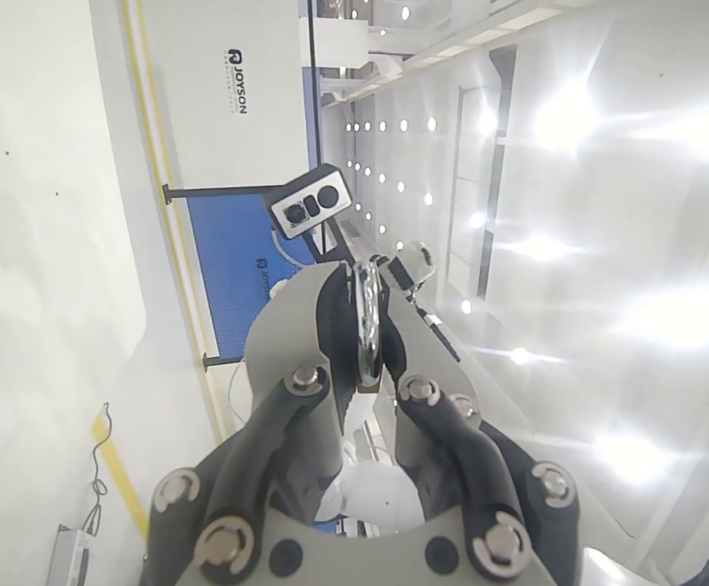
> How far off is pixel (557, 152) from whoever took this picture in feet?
14 ft.
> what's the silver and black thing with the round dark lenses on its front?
it looks like a camera or depth sensor.
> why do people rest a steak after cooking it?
resting helps the meat hold on to its juices when you cut it.
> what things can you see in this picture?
a gripper holding a shiny metal piece, a camera-like device, printed panels, a cable, yellow floor markings and bright ceiling lights.
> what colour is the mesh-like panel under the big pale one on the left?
blue
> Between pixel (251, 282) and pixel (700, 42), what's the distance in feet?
I'd say 14 ft.
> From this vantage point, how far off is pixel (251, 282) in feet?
Looks like 10 ft.
